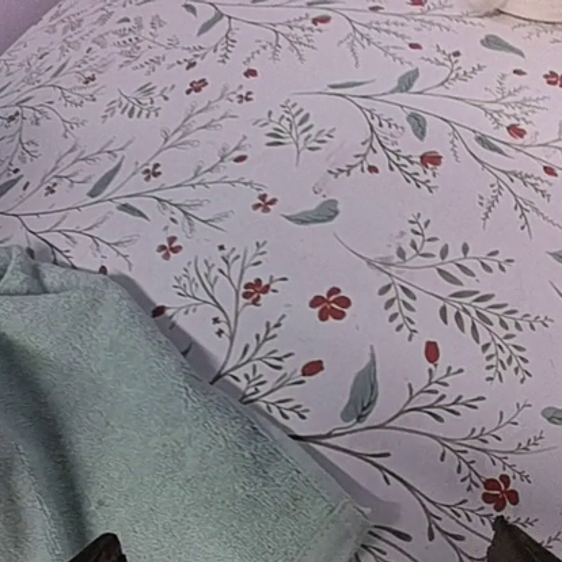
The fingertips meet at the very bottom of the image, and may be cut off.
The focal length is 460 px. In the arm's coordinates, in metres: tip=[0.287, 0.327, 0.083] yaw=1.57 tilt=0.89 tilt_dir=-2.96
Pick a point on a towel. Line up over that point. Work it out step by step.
Towel: at (65, 426)
Spot straight below the gripper: (352, 542)
Offset right in the image ≈ -0.137 m
Offset up in the image ≈ 0.048 m
Image right, in the arm's axes = (cos(yaw), sin(yaw)) = (cos(1.57), sin(1.57)) = (0.001, 1.000)
Image up, in the arm's axes = (-sin(yaw), cos(yaw)) = (-1.000, 0.001)
Move = offset right * image right + offset up * image up = -0.137 * (0.001, 1.000) + 0.048 * (-1.000, 0.001) = (-0.048, -0.137) m
New position = tip + move = (0.287, 0.327) + (-0.048, -0.137) = (0.239, 0.190) m
Distance to move = sqrt((-0.048)^2 + (-0.137)^2) = 0.145 m
Lined up before the move (within 0.02 m)? 0.145 >= 0.02, so no
